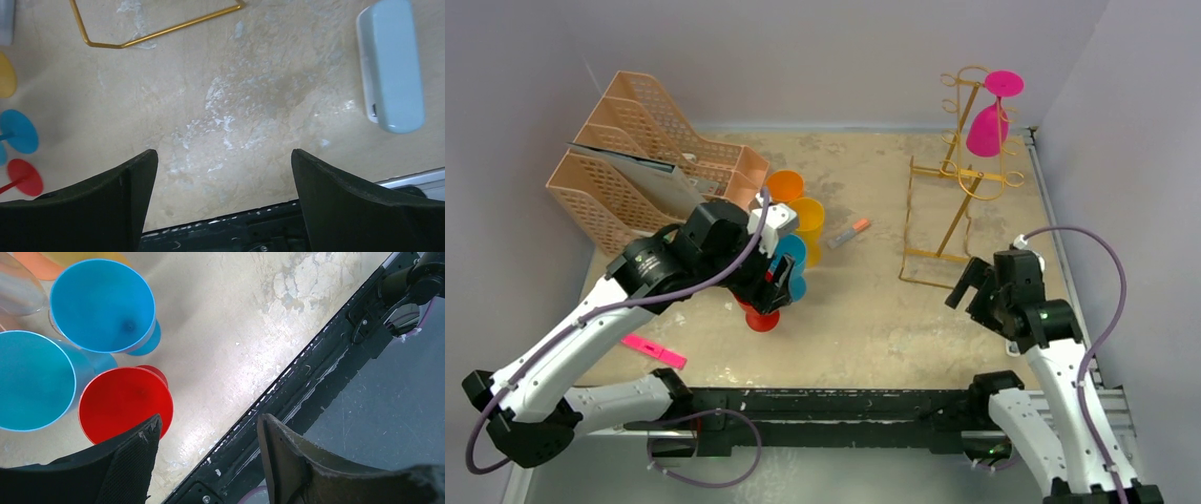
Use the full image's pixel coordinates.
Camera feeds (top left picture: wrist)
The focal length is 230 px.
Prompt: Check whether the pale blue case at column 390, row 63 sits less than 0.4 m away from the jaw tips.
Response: Yes

